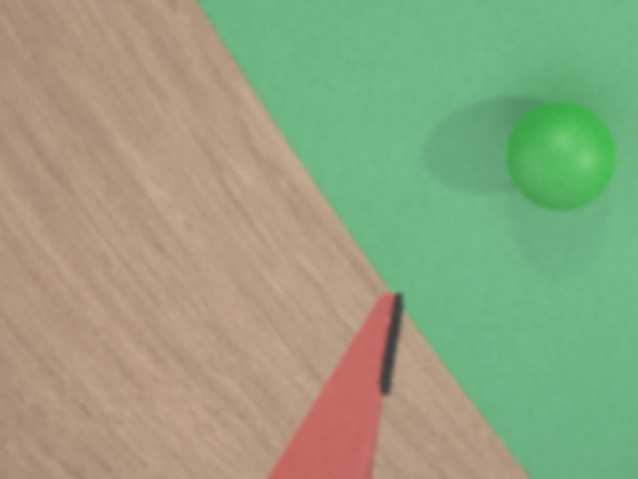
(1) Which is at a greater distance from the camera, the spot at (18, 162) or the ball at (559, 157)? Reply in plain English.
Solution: The more distant is the spot at (18, 162).
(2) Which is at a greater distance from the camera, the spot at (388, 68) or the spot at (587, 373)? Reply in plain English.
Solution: The more distant is the spot at (587, 373).
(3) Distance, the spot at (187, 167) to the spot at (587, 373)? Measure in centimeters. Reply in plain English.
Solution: Approximately 105.8 cm.
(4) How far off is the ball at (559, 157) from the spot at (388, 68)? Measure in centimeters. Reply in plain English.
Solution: Somewhere around 7.5 cm.
